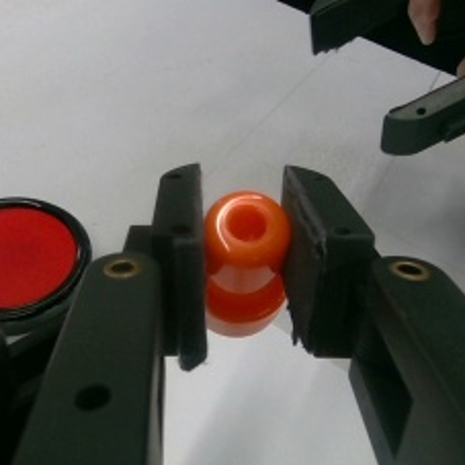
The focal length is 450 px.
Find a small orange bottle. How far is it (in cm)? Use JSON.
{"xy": [244, 220], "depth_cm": 10.6}
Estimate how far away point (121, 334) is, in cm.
6.4
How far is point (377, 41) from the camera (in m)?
0.470
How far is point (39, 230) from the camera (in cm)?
20.6
